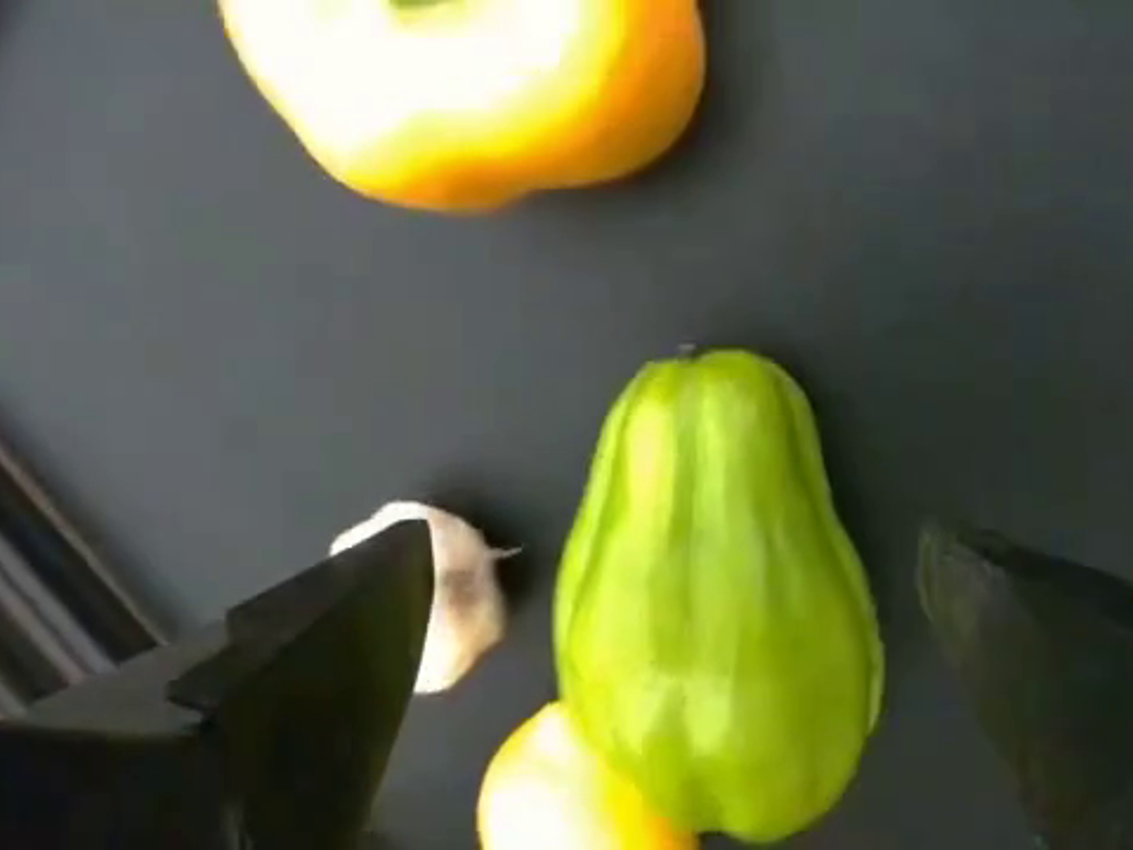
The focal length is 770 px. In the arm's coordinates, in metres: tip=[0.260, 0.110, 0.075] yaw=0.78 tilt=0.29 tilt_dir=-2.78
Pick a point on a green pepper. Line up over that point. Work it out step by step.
Green pepper: pixel (716, 589)
Spot straight below the gripper: (711, 485)
Offset right in the image ≈ 0.003 m
Offset up in the image ≈ -0.018 m
Image right, in the arm's axes = (cos(yaw), sin(yaw)) = (cos(0.78), sin(0.78)) = (0.711, 0.703)
Image up, in the arm's axes = (-sin(yaw), cos(yaw)) = (-0.703, 0.711)
Move = offset right × image right + offset up × image up = 0.003 × (0.711, 0.703) + (-0.018) × (-0.703, 0.711) = (0.015, -0.011) m
Target = tip + move = (0.260, 0.110) + (0.015, -0.011) = (0.275, 0.099) m
Length of the move = √(0.015² + (-0.011)²) = 0.019 m
Lined up before moving (within 0.02 m)? 0.019 < 0.02, so yes
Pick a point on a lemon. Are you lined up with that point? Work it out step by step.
Lemon: pixel (548, 792)
Spot straight below the gripper: (711, 485)
Offset right in the image ≈ -0.037 m
Offset up in the image ≈ -0.082 m
Image right, in the arm's axes = (cos(yaw), sin(yaw)) = (cos(0.78), sin(0.78)) = (0.711, 0.703)
Image up, in the arm's axes = (-sin(yaw), cos(yaw)) = (-0.703, 0.711)
Move = offset right × image right + offset up × image up = -0.037 × (0.711, 0.703) + (-0.082) × (-0.703, 0.711) = (0.031, -0.084) m
Target = tip + move = (0.260, 0.110) + (0.031, -0.084) = (0.291, 0.026) m
Length of the move = √(0.031² + (-0.084)²) = 0.090 m
Lined up (within 0.02 m)? 0.090 ≥ 0.02, so no
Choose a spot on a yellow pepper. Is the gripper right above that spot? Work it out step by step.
Yellow pepper: pixel (470, 86)
Spot straight below the gripper: (711, 485)
Offset right in the image ≈ -0.033 m
Offset up in the image ≈ 0.068 m
Image right, in the arm's axes = (cos(yaw), sin(yaw)) = (cos(0.78), sin(0.78)) = (0.711, 0.703)
Image up, in the arm's axes = (-sin(yaw), cos(yaw)) = (-0.703, 0.711)
Move = offset right × image right + offset up × image up = -0.033 × (0.711, 0.703) + 0.068 × (-0.703, 0.711) = (-0.071, 0.025) m
Target = tip + move = (0.260, 0.110) + (-0.071, 0.025) = (0.189, 0.135) m
Length of the move = √((-0.071)² + 0.025²) = 0.075 m
Lined up (within 0.02 m)? 0.075 ≥ 0.02, so no
